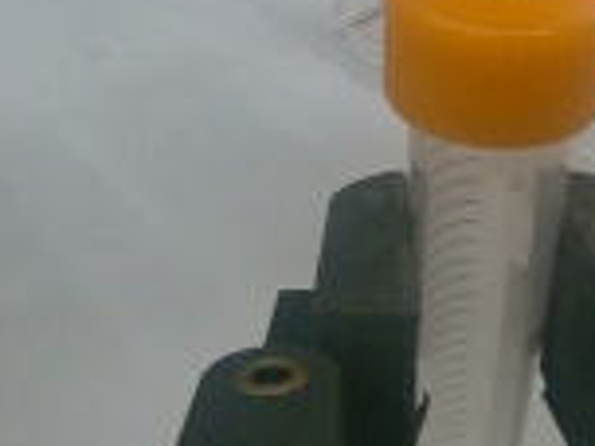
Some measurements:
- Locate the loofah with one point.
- I can't spot any loofah.
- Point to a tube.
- (499, 37)
